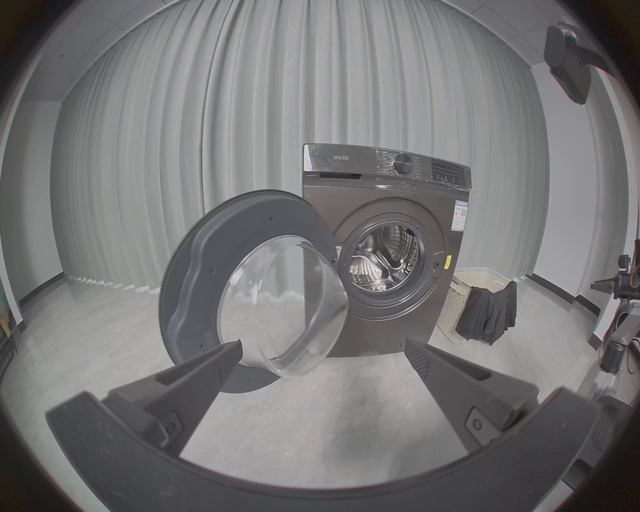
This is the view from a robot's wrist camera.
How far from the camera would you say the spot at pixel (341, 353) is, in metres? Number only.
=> 0.716
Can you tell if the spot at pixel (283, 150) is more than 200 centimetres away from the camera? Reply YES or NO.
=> NO
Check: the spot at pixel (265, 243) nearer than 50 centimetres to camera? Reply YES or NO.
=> YES
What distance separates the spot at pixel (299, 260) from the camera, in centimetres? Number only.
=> 37.6
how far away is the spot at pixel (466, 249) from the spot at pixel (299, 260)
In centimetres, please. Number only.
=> 152.1
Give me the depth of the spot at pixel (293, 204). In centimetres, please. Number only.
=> 33.0
